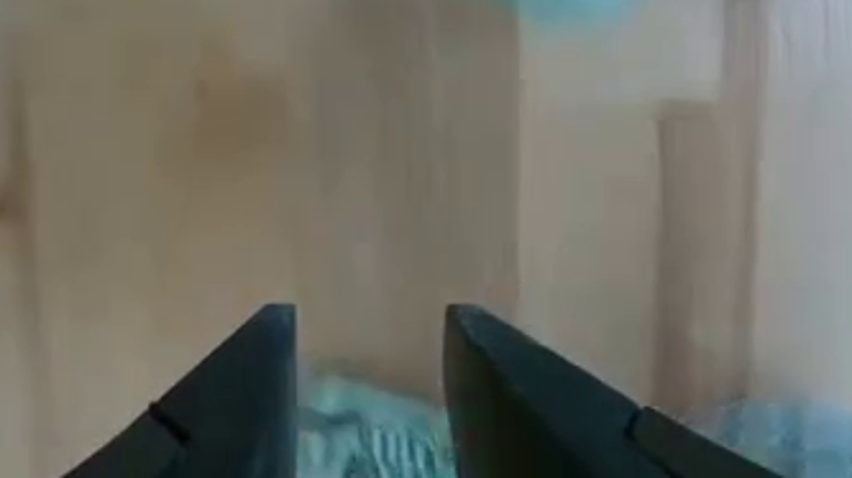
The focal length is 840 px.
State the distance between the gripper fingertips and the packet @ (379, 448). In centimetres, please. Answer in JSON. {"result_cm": 4.3}
